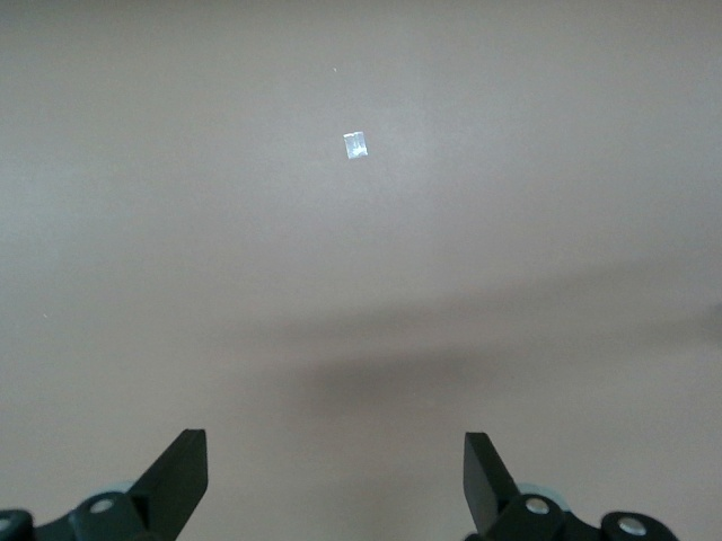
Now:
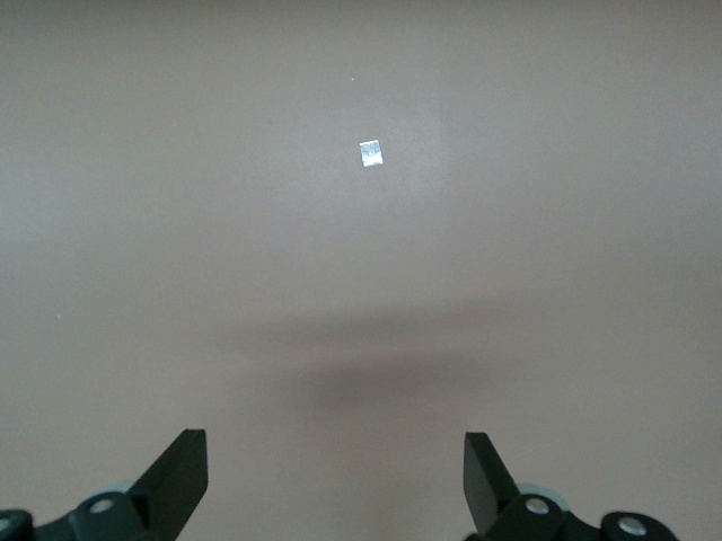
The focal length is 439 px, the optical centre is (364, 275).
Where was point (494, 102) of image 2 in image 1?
[480, 90]
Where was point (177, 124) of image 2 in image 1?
[159, 119]
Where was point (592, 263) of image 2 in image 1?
[582, 252]
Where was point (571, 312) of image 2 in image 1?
[561, 303]
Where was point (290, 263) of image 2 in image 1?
[276, 257]
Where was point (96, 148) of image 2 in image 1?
[78, 144]
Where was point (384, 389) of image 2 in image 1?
[373, 383]
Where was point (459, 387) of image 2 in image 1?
[449, 380]
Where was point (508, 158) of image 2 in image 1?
[494, 147]
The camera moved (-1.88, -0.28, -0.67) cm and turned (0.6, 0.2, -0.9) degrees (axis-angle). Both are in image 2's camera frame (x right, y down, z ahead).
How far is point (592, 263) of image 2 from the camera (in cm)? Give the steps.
Same point in image 1: (582, 252)
Lens distortion: small
Corrected for the turn = (582, 252) rotated by (-0.6, -0.2, 0.9) degrees = (580, 260)
Shift in x = 580 - 592 = -12 px
Pixels from centre = 580 - 364 = 216 px
Depth = (focal length * move right - pixels from centre * move ahead) / shift = (439 * (-1.88) - 216 * (-0.67)) / (-12) = (-825.32 - (-144.72)) / (-12) = -680.6 / (-12) = 56.7 cm
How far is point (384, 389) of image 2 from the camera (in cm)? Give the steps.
Same point in image 1: (373, 383)
Lens distortion: small
Corrected for the turn = (373, 383) rotated by (-0.6, -0.2, 0.9) degrees = (370, 388)
Shift in x = 370 - 384 = -14 px
Pixels from centre = 370 - 364 = 6 px
Depth = (focal length * move right - pixels from centre * move ahead) / shift = (439 * (-1.88) - 6 * (-0.67)) / (-14) = (-825.32 - (-4.02)) / (-14) = -821.3 / (-14) = 58.7 cm
